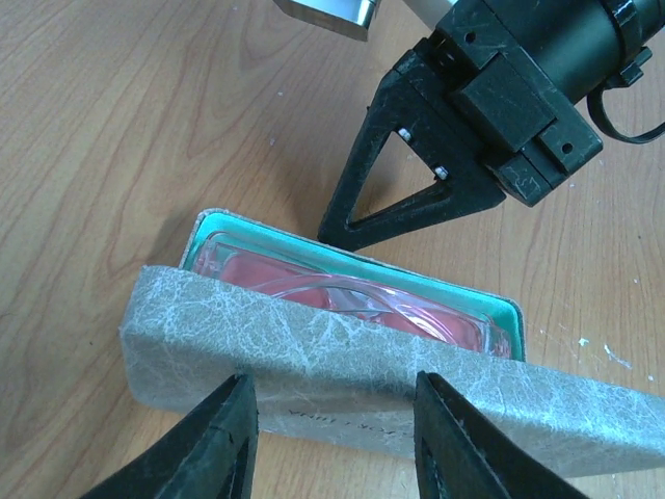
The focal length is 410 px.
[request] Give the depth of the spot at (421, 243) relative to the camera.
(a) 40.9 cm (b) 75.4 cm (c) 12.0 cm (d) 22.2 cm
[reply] d
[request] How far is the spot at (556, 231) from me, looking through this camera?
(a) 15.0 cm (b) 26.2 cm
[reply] b
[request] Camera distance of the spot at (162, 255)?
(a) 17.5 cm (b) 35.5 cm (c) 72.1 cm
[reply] a
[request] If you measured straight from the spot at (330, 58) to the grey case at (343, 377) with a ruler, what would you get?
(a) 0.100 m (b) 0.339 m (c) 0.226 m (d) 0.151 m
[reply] c
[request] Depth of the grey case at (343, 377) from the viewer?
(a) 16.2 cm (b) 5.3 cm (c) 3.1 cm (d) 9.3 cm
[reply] d
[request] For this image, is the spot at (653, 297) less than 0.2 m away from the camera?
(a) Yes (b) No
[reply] b
